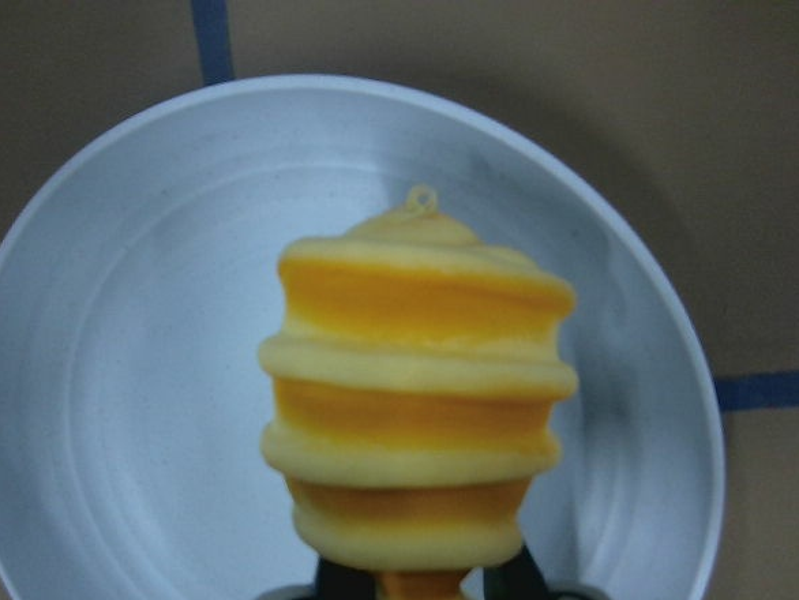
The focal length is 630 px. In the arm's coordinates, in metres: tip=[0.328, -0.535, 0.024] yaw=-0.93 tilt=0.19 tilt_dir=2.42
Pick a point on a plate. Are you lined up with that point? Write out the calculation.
Plate: at (111, 411)
Where the gripper would land: (428, 507)
Offset right in the image ≈ -0.097 m
Offset up in the image ≈ 0.027 m
Image right, in the arm's axes = (cos(yaw), sin(yaw)) = (cos(-0.93), sin(-0.93)) = (0.598, -0.802)
Image up, in the arm's axes = (-sin(yaw), cos(yaw)) = (0.802, 0.598)
Move = offset right · image right + offset up · image up = -0.097 · (0.598, -0.802) + 0.027 · (0.802, 0.598) = (-0.036, 0.094) m
New position = tip + move = (0.328, -0.535) + (-0.036, 0.094) = (0.292, -0.441) m
Distance to move = √((-0.036)² + 0.094²) = 0.101 m
Lined up (within 0.02 m)? 0.101 ≥ 0.02, so no
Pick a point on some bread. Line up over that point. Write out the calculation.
Bread: at (416, 411)
Where the gripper would land: (428, 507)
Offset right in the image ≈ 0.006 m
Offset up in the image ≈ 0.050 m
Image right, in the arm's axes = (cos(yaw), sin(yaw)) = (cos(-0.93), sin(-0.93)) = (0.598, -0.802)
Image up, in the arm's axes = (-sin(yaw), cos(yaw)) = (0.802, 0.598)
Move = offset right · image right + offset up · image up = 0.006 · (0.598, -0.802) + 0.050 · (0.802, 0.598) = (0.044, 0.025) m
New position = tip + move = (0.328, -0.535) + (0.044, 0.025) = (0.372, -0.510) m
Distance to move = √(0.044² + 0.025²) = 0.051 m
Already lined up (within 0.02 m)? 0.051 ≥ 0.02, so no
